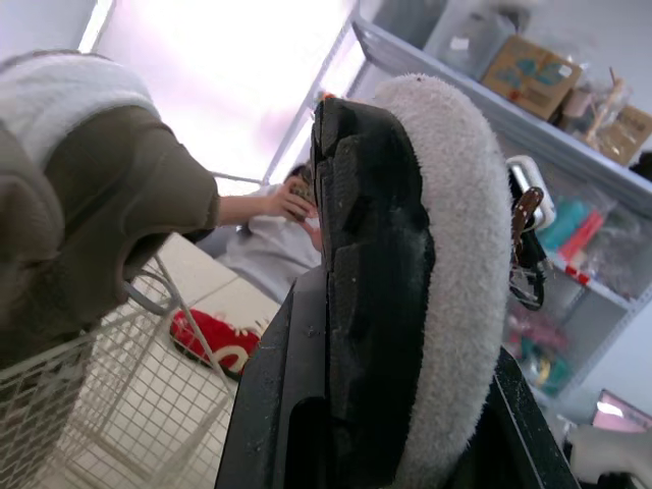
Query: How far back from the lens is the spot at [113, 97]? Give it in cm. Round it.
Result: approx. 19 cm
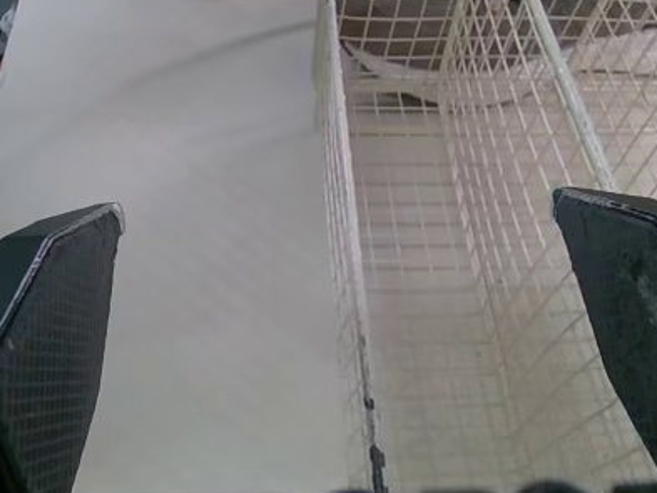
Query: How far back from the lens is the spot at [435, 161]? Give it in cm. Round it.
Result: approx. 36 cm
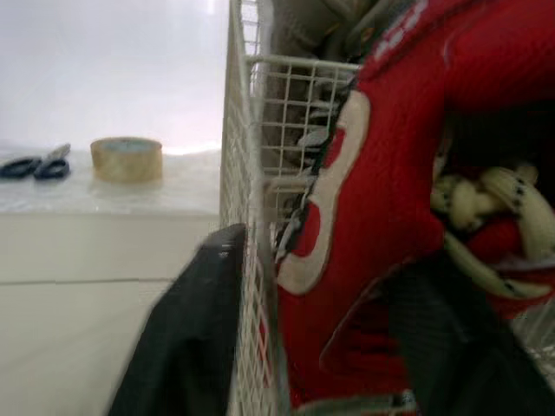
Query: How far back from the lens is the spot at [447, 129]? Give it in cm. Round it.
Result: approx. 6 cm
